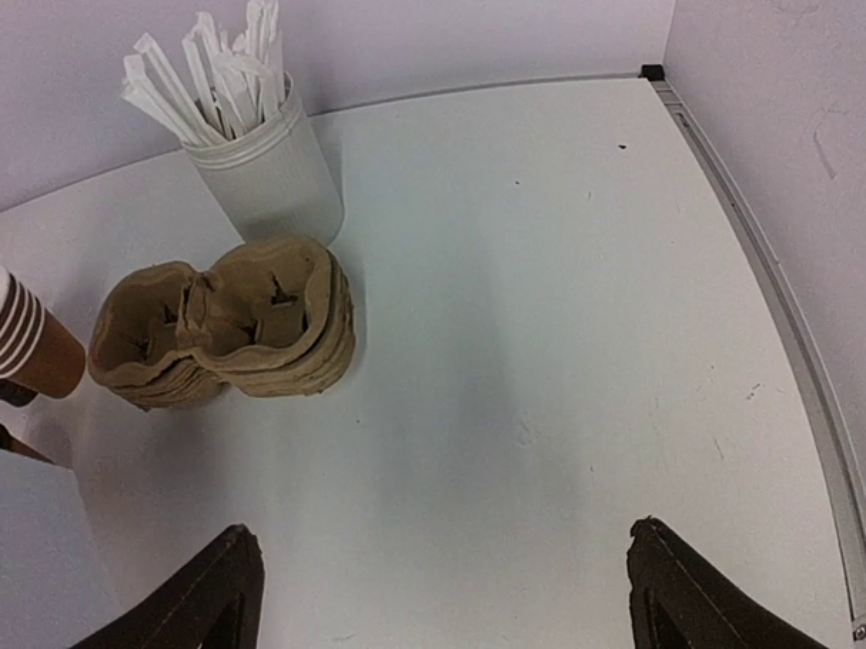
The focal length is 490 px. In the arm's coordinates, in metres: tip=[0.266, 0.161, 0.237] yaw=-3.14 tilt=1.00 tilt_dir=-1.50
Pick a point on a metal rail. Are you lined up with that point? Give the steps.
Metal rail: at (798, 364)
Where the gripper would land if lowered straight down: (483, 565)
Gap right in the picture ~ 0.287 m
Gap up in the picture ~ 0.130 m
Picture right, in the arm's axes = (cos(yaw), sin(yaw)) = (cos(-3.14), sin(-3.14)) = (-1.000, -0.002)
Picture up, in the arm's axes = (-sin(yaw), cos(yaw)) = (0.002, -1.000)
Move = gap right * picture right + gap up * picture up = 0.287 * (-1.000, -0.002) + 0.130 * (0.002, -1.000) = (-0.287, -0.131) m
New position = tip + move = (0.266, 0.161) + (-0.287, -0.131) = (-0.021, 0.030) m
Length of the move = sqrt((-0.287)**2 + (-0.131)**2) = 0.315 m
Lined up (within 0.02 m)? 0.315 >= 0.02, so no
